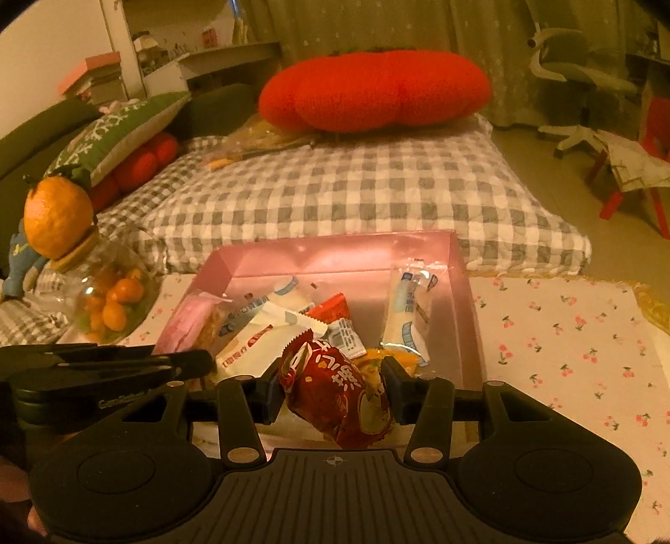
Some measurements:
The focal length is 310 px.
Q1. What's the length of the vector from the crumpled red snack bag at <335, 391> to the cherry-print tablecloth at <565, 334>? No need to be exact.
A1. 219 mm.

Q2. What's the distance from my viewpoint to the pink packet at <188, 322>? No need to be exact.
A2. 206 mm.

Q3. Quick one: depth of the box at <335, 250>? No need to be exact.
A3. 311 mm.

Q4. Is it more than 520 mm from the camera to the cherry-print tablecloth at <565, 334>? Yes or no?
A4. No.

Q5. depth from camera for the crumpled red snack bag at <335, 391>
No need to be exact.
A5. 117 mm.

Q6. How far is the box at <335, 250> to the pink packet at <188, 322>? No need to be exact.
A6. 161 mm.

